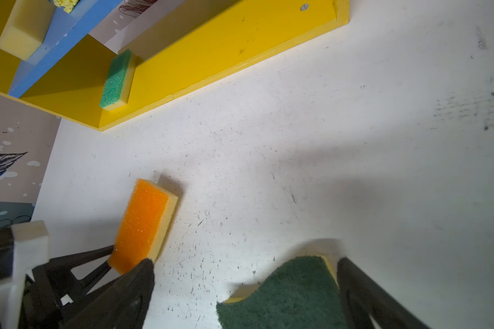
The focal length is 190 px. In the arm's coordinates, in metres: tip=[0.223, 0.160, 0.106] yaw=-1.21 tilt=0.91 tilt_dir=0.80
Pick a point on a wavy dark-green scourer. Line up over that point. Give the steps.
Wavy dark-green scourer: pixel (291, 296)
Where the gripper would land: (293, 249)
Gap right in the picture ≈ 0.001 m
Gap up in the picture ≈ -0.030 m
Picture right, in the arm's axes = (cos(yaw), sin(yaw)) = (cos(-1.21), sin(-1.21)) = (0.353, -0.936)
Picture up, in the arm's axes = (-sin(yaw), cos(yaw)) = (0.936, 0.353)
Move = gap right · picture right + gap up · picture up = 0.001 · (0.353, -0.936) + (-0.030) · (0.936, 0.353) = (-0.028, -0.012) m
Target = tip + move = (0.223, 0.160) + (-0.028, -0.012) = (0.195, 0.148) m
Distance to move = √((-0.028)² + (-0.012)²) = 0.030 m
Lined up before the move (within 0.02 m)? 0.030 ≥ 0.02, so no
